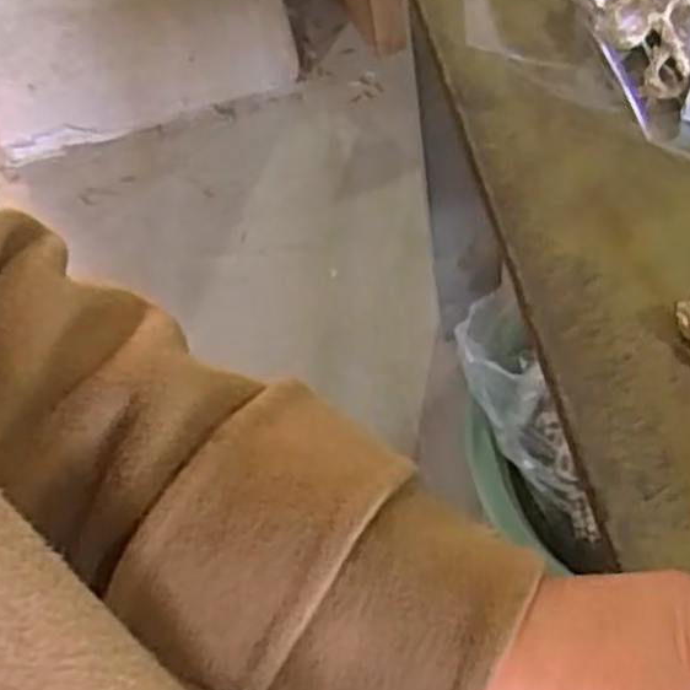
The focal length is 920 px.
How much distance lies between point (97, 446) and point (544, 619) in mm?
133

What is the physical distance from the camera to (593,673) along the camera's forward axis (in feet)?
0.767

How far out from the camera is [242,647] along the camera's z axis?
0.256 metres

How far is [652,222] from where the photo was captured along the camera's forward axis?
0.401 m

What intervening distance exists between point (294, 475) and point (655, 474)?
0.533 feet

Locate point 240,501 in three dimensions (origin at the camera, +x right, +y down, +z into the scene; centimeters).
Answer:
(-2.8, 4.2, 25.6)

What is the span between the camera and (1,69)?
4.077 ft

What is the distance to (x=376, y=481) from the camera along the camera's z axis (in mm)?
260

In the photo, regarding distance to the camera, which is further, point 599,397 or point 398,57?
point 398,57

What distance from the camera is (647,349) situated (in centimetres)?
37.4

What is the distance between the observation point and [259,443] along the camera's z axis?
0.270 m

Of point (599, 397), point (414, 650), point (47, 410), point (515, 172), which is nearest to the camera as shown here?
point (414, 650)

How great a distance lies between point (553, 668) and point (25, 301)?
185mm

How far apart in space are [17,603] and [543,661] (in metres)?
0.128

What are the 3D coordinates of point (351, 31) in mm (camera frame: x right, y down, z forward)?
(13, -483, 1420)

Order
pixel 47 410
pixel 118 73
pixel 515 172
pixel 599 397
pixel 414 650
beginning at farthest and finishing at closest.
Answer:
pixel 118 73 → pixel 515 172 → pixel 599 397 → pixel 47 410 → pixel 414 650

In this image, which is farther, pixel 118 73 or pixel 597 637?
pixel 118 73

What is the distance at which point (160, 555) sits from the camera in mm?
254

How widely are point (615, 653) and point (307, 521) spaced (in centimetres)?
8.9

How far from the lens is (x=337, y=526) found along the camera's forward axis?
0.249 metres

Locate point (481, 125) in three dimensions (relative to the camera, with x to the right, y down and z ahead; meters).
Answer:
(0.066, -0.105, 0.437)

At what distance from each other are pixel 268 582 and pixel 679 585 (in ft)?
0.400
